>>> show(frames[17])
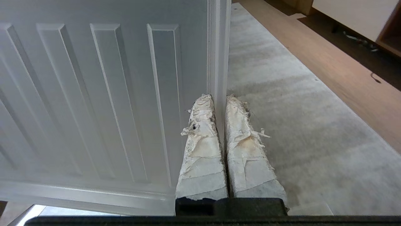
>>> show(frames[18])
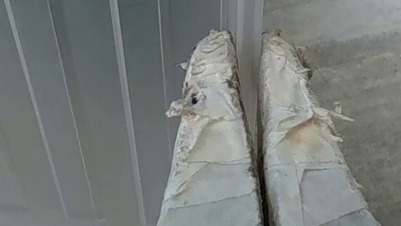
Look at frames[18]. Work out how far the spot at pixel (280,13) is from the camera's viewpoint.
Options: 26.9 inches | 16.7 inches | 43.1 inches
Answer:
43.1 inches
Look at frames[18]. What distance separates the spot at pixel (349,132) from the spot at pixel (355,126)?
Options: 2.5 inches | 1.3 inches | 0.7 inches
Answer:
0.7 inches
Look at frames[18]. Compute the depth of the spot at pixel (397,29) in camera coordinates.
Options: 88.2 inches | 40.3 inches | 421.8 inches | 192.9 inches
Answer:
40.3 inches
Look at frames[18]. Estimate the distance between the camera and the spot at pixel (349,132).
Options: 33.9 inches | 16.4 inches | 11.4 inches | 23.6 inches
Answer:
33.9 inches
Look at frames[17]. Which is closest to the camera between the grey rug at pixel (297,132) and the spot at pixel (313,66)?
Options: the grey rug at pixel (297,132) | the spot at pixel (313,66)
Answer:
the grey rug at pixel (297,132)
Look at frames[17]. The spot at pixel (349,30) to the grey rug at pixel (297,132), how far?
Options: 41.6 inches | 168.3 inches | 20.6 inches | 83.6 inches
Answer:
41.6 inches
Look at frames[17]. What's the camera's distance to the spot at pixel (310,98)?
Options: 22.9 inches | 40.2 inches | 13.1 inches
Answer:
40.2 inches
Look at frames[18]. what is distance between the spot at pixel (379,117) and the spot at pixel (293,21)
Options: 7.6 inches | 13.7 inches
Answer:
13.7 inches
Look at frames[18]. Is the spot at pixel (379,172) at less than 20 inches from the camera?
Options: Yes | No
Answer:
No
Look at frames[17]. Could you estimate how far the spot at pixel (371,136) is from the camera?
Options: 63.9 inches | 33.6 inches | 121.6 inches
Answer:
33.6 inches
